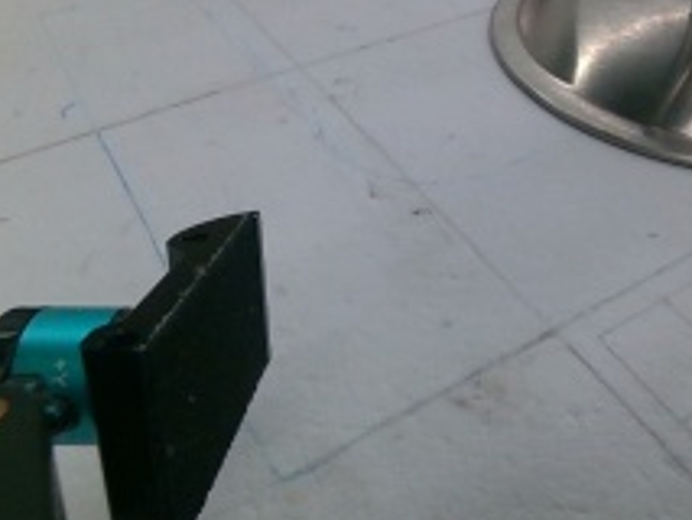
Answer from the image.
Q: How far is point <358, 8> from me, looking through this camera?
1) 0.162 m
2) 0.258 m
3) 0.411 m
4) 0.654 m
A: 2)
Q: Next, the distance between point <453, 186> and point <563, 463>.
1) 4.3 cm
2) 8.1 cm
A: 2)
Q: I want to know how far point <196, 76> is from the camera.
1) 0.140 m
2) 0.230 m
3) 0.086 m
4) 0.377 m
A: 2)
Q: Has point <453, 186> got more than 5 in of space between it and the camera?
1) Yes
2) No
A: 1)
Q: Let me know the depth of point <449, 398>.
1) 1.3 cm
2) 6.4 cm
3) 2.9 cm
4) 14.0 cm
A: 4)
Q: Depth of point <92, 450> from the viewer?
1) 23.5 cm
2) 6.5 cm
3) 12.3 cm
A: 3)
